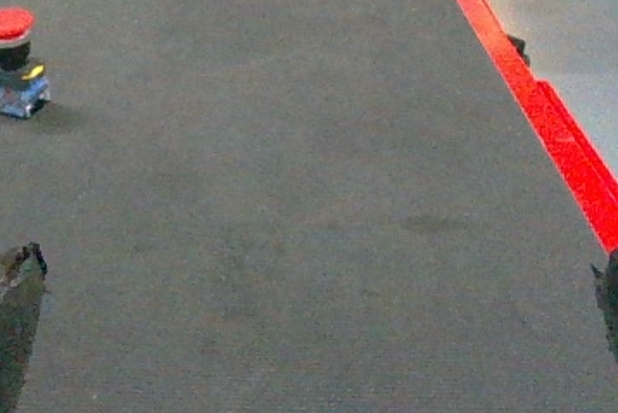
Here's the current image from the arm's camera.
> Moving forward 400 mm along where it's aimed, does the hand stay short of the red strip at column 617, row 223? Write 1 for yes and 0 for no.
0
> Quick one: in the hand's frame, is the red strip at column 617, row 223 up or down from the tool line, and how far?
218 mm down.
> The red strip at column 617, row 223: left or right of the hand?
Right.
